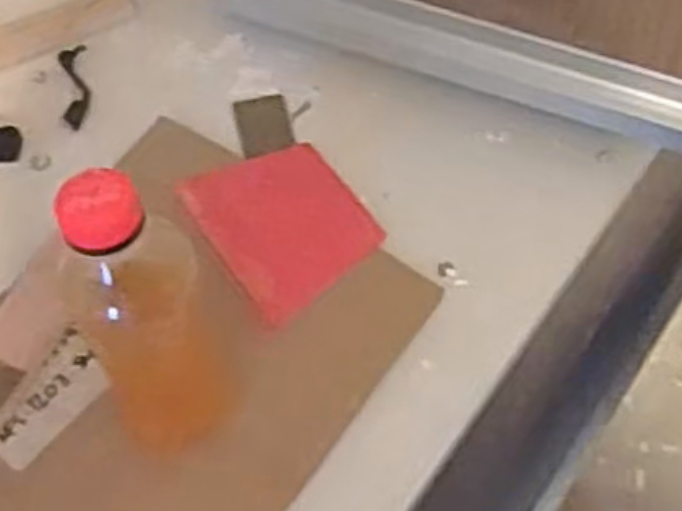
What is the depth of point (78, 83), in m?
0.638
